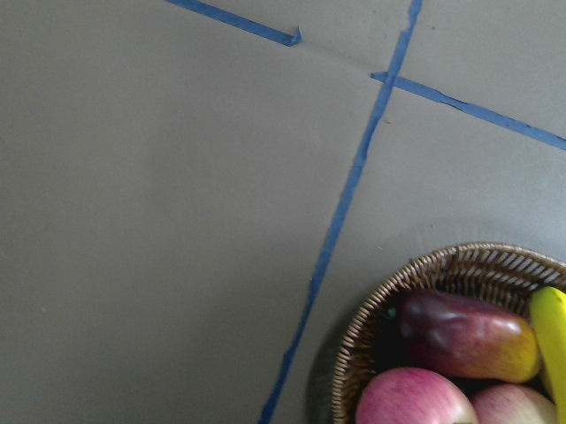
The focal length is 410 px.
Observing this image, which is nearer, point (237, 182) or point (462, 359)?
point (462, 359)

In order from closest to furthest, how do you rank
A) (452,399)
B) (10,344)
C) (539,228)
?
(452,399) < (10,344) < (539,228)

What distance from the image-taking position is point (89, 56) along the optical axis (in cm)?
34.8

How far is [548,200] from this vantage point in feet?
1.19

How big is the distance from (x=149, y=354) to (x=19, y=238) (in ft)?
0.48

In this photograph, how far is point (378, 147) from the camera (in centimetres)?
35.7

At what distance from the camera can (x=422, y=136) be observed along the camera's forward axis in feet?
1.18

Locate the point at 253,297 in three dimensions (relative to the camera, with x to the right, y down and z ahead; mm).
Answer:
(-26, 74, 348)

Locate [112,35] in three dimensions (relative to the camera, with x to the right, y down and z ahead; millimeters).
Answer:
(-147, -150, 350)

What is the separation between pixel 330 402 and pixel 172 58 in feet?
1.06

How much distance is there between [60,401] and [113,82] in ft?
0.89

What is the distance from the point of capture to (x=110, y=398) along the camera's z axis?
0.34 meters

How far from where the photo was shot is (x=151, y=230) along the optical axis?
0.35 m

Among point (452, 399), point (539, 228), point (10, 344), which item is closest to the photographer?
point (452, 399)

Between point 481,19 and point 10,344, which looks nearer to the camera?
point 10,344

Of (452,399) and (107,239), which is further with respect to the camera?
(107,239)

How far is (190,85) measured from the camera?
35.2cm

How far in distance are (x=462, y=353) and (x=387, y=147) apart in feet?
0.57

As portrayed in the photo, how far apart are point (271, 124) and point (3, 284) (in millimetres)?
262

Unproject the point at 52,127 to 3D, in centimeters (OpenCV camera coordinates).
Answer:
(-19.5, -7.0, 34.4)

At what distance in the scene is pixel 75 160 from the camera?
0.34 m

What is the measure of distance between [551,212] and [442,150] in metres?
0.11

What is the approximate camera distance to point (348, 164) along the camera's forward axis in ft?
1.17
